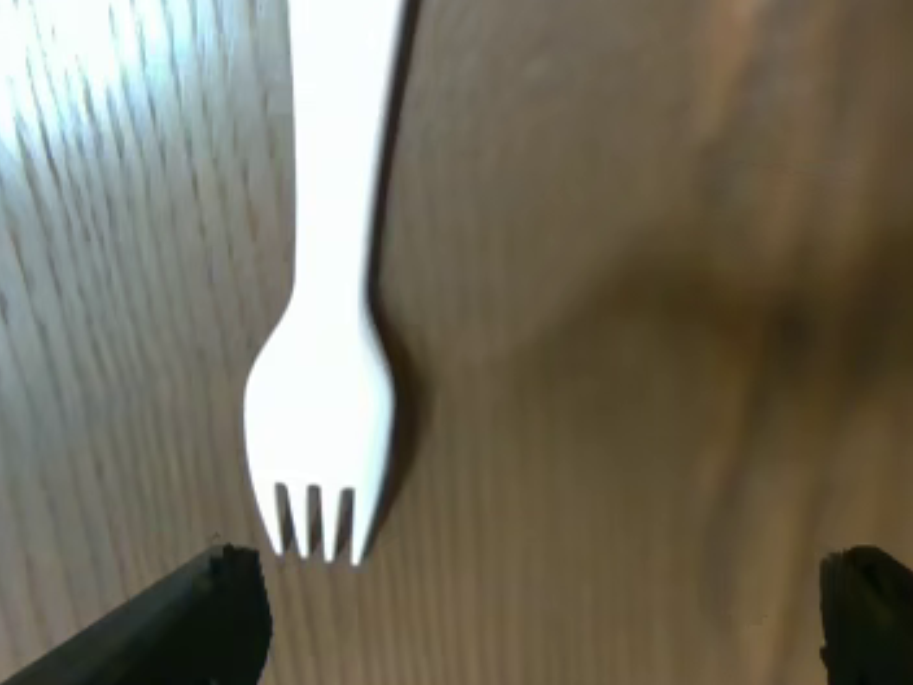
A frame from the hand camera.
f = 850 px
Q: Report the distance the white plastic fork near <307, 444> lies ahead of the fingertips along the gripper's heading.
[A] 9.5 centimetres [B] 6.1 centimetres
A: [B]
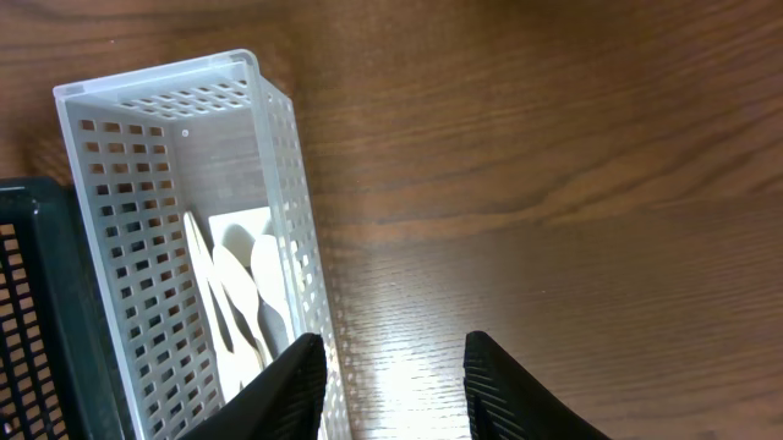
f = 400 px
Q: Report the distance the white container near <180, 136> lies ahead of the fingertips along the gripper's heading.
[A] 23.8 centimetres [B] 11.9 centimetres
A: [A]
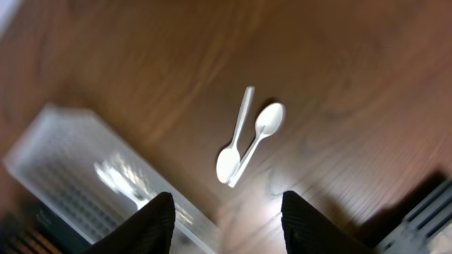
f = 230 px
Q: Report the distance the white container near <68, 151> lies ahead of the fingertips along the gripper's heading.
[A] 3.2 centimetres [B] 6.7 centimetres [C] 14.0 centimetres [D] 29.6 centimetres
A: [D]
